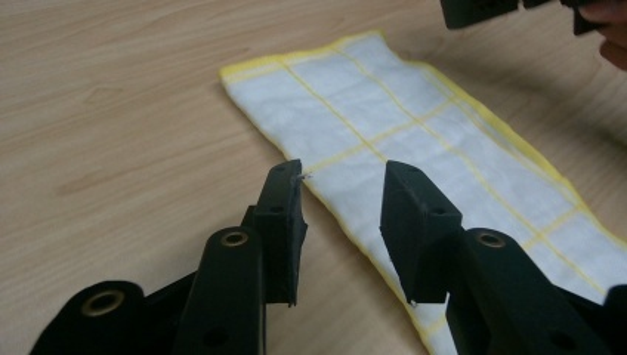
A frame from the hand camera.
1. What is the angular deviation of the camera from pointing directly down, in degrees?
36°.
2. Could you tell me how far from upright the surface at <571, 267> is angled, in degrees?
83°.
